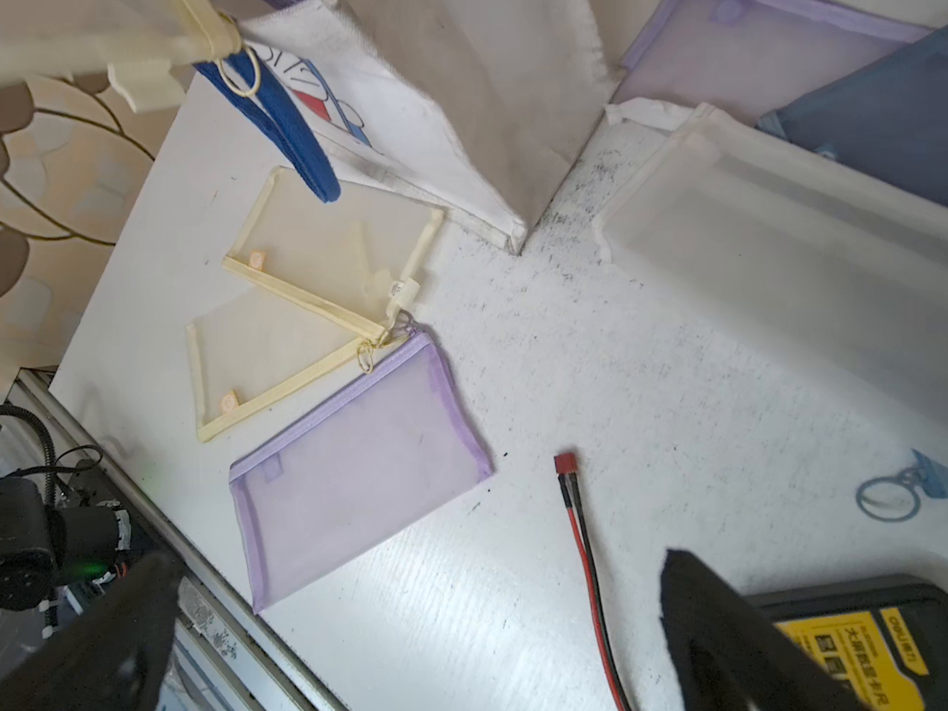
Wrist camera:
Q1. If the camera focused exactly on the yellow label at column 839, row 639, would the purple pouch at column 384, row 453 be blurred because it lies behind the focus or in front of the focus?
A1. Behind the focus.

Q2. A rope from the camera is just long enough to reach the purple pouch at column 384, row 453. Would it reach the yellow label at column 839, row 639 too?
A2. Yes.

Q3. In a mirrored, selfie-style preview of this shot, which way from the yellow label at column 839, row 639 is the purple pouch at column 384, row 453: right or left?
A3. Right.

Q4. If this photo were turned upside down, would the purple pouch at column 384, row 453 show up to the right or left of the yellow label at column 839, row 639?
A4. Right.

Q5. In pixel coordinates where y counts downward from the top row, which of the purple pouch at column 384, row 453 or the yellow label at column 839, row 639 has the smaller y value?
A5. The purple pouch.

